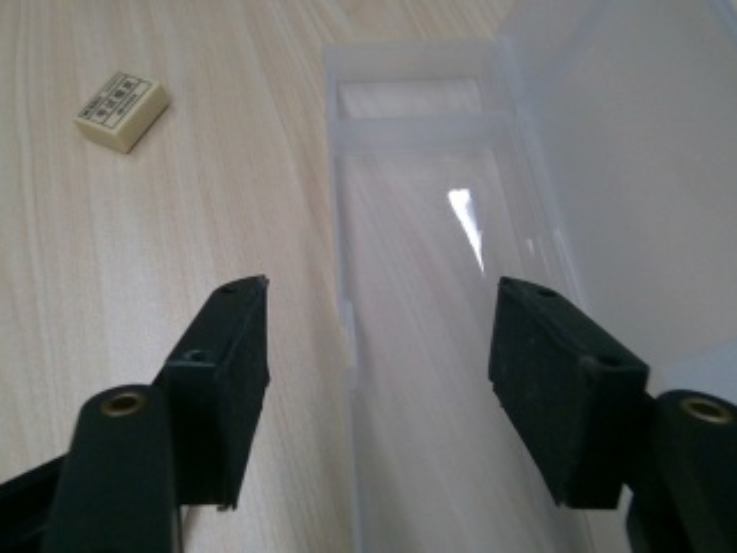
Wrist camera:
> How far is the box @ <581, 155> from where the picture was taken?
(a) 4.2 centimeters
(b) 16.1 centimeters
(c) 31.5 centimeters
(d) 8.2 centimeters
b
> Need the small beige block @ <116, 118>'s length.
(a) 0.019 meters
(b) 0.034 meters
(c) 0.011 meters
b
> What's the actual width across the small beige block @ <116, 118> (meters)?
0.024 meters.
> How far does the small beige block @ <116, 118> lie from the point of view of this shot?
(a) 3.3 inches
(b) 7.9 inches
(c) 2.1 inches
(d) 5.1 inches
b
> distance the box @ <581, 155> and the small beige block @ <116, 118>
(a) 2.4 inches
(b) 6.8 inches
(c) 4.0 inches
b
